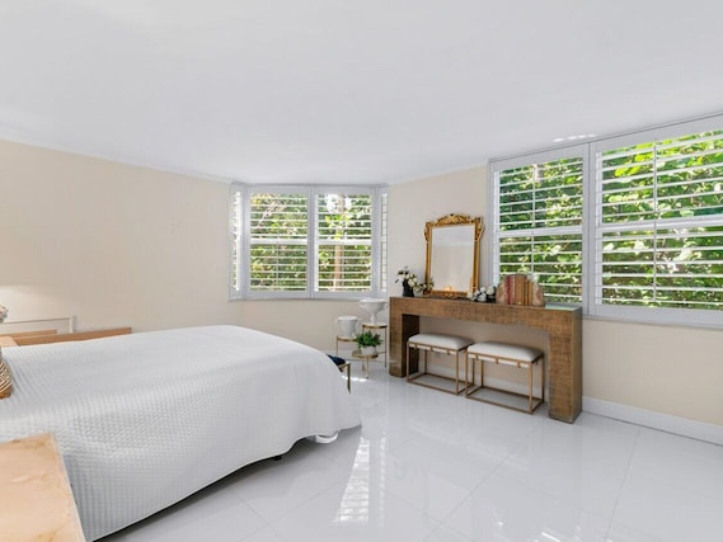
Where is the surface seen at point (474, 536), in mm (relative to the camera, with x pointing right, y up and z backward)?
(532, -1250, -1763)

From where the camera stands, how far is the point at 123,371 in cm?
209

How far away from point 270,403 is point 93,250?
273 centimetres

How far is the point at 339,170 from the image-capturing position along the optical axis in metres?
4.23

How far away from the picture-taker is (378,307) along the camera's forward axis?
4.38m

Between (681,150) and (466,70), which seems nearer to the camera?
(466,70)

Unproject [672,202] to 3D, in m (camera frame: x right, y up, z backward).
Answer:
(2.37, 0.52, -2.87)

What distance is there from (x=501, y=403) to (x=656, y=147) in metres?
2.45

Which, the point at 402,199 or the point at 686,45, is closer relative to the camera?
the point at 686,45

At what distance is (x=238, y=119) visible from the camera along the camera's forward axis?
285cm

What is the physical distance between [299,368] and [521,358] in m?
1.94

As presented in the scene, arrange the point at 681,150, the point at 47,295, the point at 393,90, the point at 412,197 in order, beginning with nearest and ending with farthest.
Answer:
the point at 393,90
the point at 681,150
the point at 47,295
the point at 412,197

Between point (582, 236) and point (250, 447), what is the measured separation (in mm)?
3126

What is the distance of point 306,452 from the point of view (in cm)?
250

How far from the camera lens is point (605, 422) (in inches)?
120

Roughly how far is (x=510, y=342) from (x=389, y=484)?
204 cm

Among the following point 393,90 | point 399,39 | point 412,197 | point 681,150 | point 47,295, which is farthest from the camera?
point 412,197

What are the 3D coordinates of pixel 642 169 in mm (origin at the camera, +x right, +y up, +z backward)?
(2244, 813, -3006)

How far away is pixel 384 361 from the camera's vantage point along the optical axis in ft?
15.6

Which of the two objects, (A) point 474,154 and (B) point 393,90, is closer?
(B) point 393,90

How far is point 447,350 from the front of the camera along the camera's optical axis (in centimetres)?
374

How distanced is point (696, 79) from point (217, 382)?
3338 millimetres

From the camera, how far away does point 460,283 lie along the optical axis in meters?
4.03
